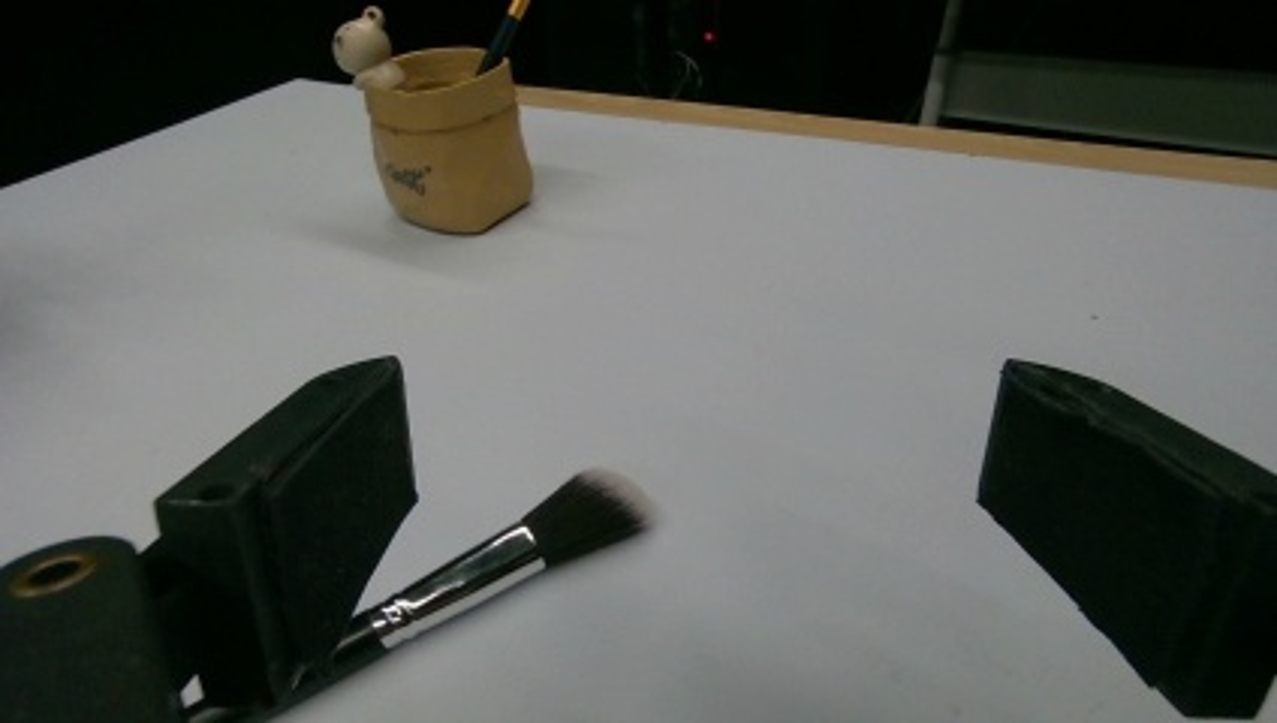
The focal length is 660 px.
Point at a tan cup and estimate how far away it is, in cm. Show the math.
Pixel: (450, 152)
Edges: (374, 157), (519, 127)
Span in the image = √((519 - 374)² + (157 - 127)²) = 148 px
True span ≈ 7.7 cm
Depth = focal length × true span / span in the image = 660 × 7.7 / 148 = 34.3 cm
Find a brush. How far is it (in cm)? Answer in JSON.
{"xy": [498, 49], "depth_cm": 32.6}
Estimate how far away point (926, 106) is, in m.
1.518
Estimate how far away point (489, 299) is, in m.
0.299
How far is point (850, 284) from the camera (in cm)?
28.6
